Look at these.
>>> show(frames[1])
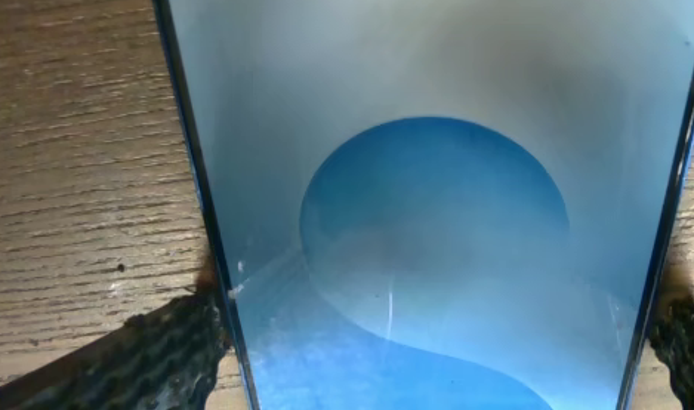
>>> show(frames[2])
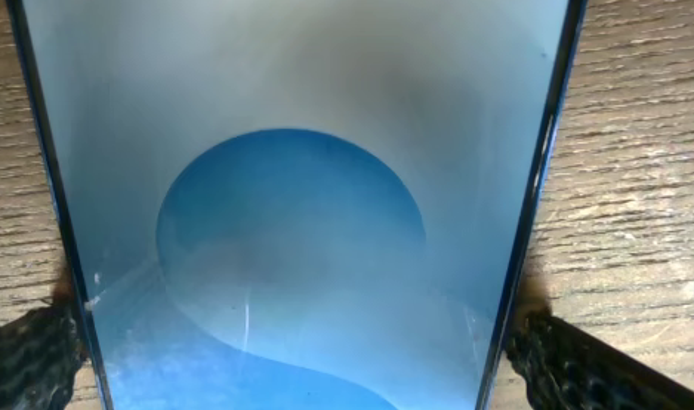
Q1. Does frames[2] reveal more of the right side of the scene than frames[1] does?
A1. Yes.

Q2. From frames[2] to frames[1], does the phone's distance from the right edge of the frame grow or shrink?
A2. Shrink.

